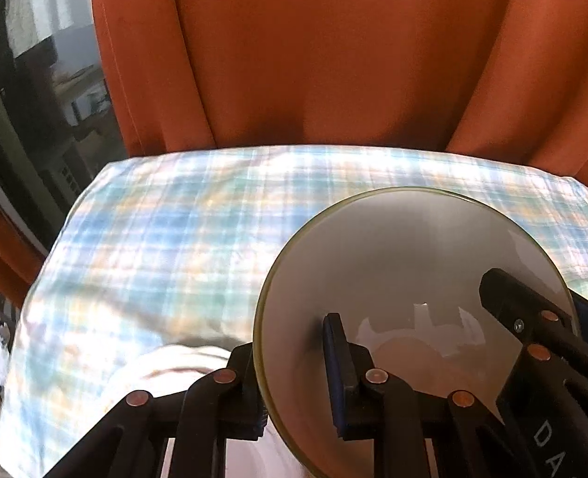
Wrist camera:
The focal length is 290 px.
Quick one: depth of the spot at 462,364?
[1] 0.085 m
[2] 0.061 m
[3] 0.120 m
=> 3
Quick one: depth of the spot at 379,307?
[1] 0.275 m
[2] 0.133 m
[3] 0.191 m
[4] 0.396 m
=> 2
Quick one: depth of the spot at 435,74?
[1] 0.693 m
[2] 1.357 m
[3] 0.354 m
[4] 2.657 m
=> 3
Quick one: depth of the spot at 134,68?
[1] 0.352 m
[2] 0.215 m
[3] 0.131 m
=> 1
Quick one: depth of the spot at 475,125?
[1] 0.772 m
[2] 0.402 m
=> 2
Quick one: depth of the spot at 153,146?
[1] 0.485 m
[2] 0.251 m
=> 1
